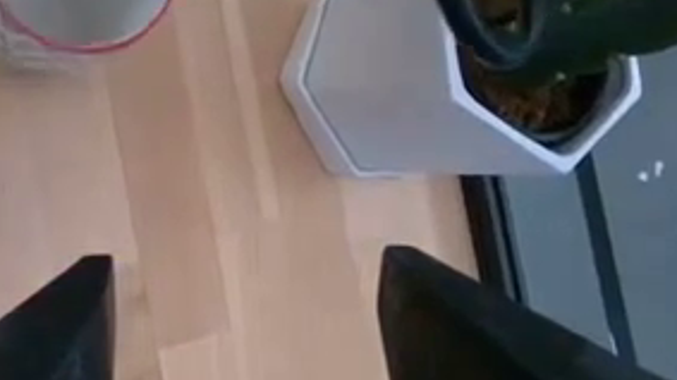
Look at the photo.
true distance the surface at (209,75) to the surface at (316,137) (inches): 2.9
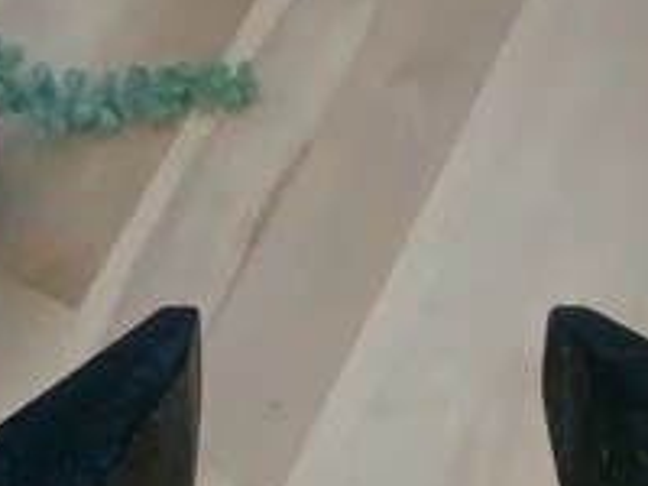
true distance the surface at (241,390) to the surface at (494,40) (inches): 6.2
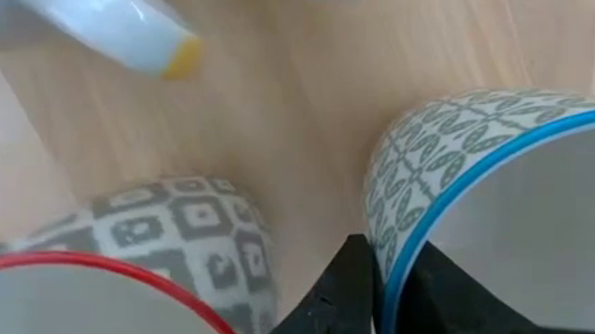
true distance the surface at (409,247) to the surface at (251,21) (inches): 6.4
